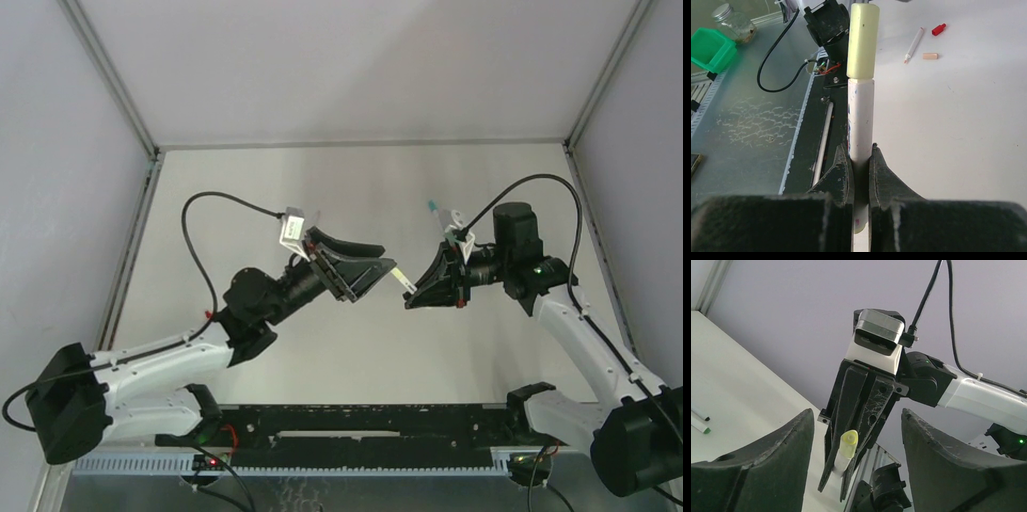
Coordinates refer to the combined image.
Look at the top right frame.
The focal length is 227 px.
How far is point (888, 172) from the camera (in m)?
0.100
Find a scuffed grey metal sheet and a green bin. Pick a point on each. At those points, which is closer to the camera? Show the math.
Scuffed grey metal sheet: pixel (756, 121), depth ≈ 55.4 cm
Green bin: pixel (708, 48), depth ≈ 78.3 cm
Comparison: 55.4 < 78.3
Answer: scuffed grey metal sheet
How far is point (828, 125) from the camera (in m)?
0.474
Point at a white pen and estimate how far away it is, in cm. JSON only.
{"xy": [860, 121], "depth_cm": 10.5}
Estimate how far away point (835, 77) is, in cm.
53.7
